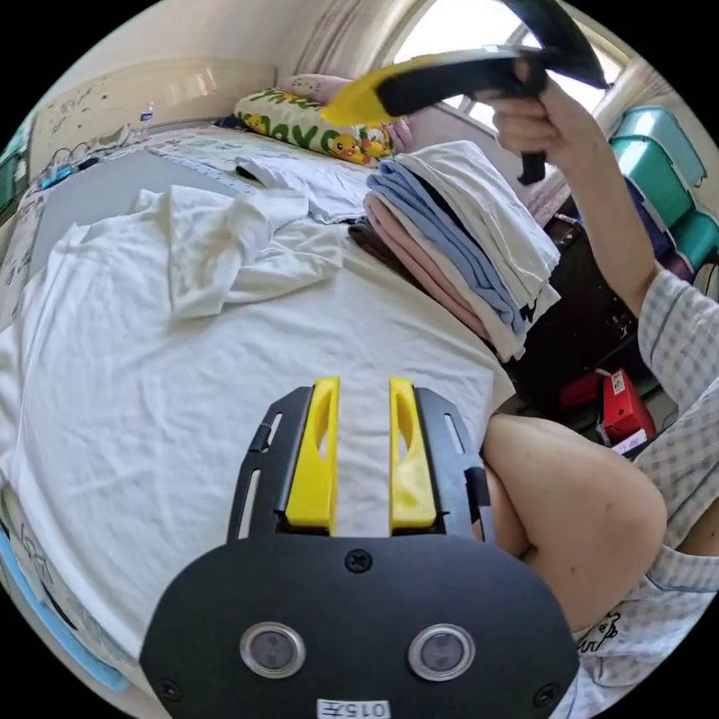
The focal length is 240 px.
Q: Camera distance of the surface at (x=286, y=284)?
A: Approximately 25.7 cm.
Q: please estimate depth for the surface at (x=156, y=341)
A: Approximately 16.7 cm.
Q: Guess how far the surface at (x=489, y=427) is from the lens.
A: Approximately 30.5 cm.
